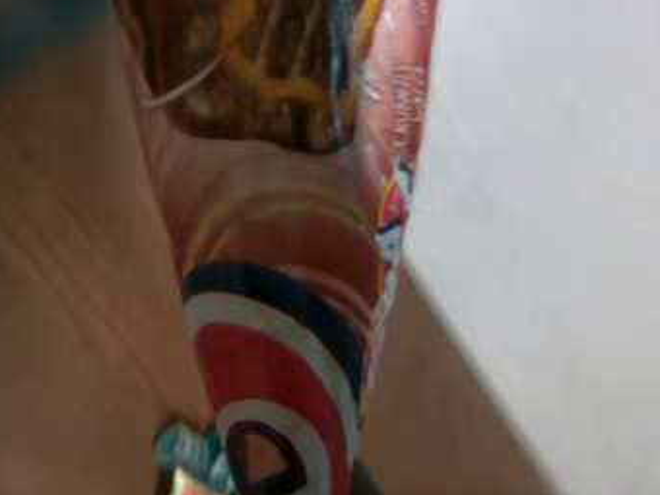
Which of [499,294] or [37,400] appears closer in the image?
[37,400]

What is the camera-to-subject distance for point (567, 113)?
21.81 inches

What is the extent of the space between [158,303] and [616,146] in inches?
16.28

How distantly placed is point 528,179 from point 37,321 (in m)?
0.455

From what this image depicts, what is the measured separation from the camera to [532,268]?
707mm

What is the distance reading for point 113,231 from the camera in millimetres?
490

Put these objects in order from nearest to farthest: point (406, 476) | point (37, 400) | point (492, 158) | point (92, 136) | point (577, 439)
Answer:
point (37, 400)
point (92, 136)
point (492, 158)
point (406, 476)
point (577, 439)

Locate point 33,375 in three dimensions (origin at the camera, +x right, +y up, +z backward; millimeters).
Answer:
(-209, -90, -429)

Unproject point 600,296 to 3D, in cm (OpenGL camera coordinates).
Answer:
(29.1, -5.3, -69.5)

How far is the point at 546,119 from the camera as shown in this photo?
1.859 feet

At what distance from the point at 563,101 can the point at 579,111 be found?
0.016 meters

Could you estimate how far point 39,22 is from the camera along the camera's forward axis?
1.515ft

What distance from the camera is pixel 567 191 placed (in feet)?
2.009

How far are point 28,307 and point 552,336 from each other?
1.957 ft

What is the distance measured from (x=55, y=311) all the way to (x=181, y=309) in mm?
112

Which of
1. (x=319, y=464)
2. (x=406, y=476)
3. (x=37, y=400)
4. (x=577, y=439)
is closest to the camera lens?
(x=319, y=464)

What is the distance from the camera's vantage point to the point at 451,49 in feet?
1.814

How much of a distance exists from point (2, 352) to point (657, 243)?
57.6 cm

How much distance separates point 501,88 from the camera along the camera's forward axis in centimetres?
56.1

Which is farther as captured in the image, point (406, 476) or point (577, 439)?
point (577, 439)

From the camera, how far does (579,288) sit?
27.49 inches

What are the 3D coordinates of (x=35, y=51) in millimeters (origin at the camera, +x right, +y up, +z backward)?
(-218, 145, -458)
